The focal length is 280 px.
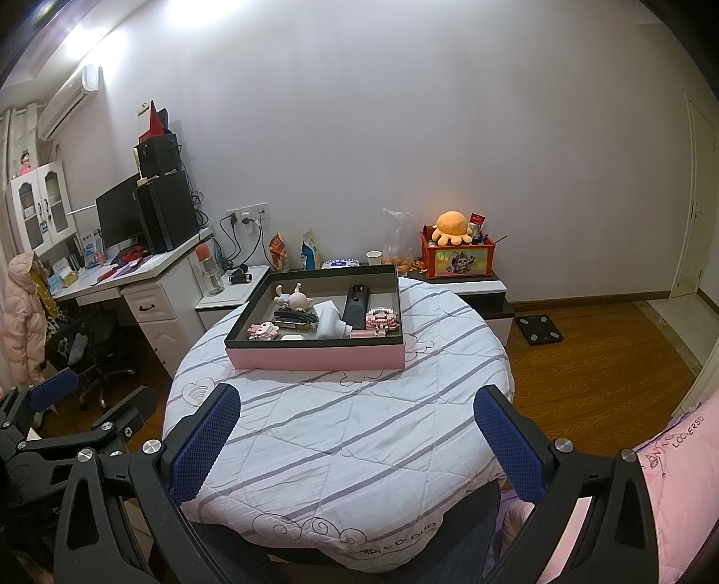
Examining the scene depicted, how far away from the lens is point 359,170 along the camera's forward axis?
4.120ft

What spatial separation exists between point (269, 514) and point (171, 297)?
1.128 metres

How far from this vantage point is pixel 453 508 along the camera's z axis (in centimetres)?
23.5

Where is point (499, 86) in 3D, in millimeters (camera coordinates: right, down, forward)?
(698, -1037, 987)

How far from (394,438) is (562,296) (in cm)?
182.5

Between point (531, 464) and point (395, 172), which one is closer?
point (531, 464)

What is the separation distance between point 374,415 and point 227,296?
114.4 cm

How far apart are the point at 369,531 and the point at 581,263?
6.342 feet

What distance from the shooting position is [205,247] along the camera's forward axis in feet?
3.869

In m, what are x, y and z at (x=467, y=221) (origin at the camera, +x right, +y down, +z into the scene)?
(0.548, -0.363, 1.325)

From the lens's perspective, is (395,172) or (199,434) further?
(395,172)

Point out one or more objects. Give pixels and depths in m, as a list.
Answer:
- striped white quilt (342,428): 0.314 m
- scale (536,328): 1.414 m
- white gadget (328,320): 0.432 m
- red toy box (457,257): 1.200 m
- black remote (357,304): 0.525 m

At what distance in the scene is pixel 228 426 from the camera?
0.095 meters

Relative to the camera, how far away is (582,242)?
1.340 metres

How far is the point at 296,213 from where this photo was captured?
4.491 feet

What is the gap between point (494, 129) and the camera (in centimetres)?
110.4

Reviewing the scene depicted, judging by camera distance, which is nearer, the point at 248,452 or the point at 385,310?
the point at 248,452

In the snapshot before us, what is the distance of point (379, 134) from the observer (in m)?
1.167
